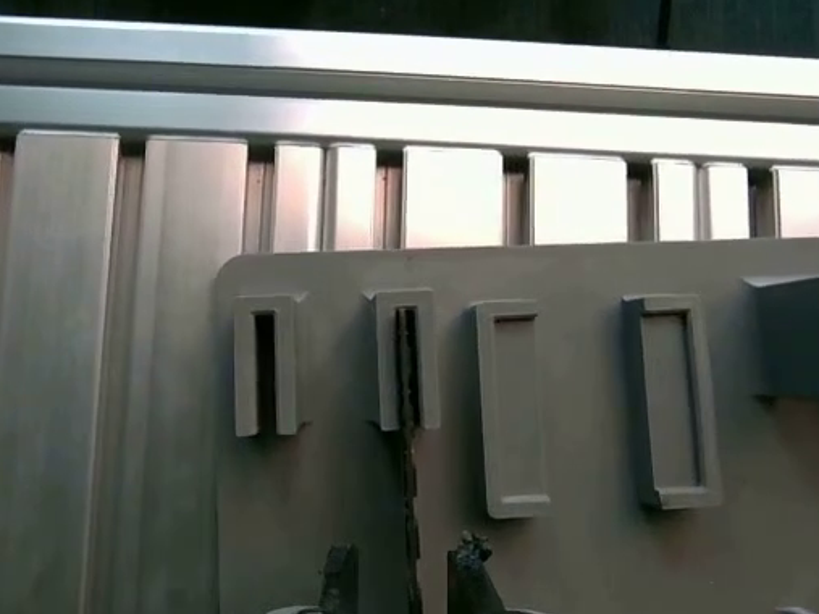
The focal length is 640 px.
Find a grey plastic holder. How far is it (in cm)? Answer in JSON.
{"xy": [677, 471], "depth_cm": 17.5}
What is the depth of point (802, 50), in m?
1.091
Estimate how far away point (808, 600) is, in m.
0.184
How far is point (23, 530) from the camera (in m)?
0.180
